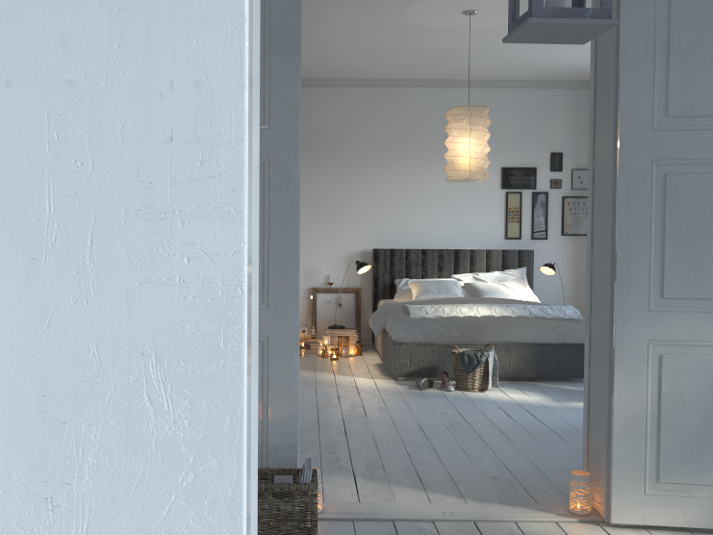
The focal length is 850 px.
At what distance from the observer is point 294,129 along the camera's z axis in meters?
3.38

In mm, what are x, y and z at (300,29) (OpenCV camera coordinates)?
(-221, -941, 3364)

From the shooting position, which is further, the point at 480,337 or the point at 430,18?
the point at 480,337

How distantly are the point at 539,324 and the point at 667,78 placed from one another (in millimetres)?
3758

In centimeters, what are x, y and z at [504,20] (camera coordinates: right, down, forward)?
(112, -187, 656)

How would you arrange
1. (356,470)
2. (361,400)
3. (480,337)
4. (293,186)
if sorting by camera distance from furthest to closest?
(480,337)
(361,400)
(356,470)
(293,186)

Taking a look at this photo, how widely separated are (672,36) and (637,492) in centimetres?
182

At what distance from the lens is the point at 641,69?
11.3ft

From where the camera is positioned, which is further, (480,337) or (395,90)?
(395,90)

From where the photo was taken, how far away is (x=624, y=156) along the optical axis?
11.4 feet

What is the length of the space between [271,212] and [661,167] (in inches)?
61.2

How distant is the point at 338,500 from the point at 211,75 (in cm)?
360

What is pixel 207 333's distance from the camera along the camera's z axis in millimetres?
386

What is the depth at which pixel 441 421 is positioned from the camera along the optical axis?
5.46 metres

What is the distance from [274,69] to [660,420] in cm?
208

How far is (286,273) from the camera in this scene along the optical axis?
11.1 feet

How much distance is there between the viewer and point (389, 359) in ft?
24.2

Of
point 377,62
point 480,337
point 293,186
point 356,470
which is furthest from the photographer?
point 377,62

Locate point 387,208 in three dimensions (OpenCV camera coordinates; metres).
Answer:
(0.32, -0.63, 9.10)

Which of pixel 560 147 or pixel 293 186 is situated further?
pixel 560 147

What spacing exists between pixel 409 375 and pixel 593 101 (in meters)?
3.59

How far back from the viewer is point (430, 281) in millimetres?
8437

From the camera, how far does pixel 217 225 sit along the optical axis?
0.38 m
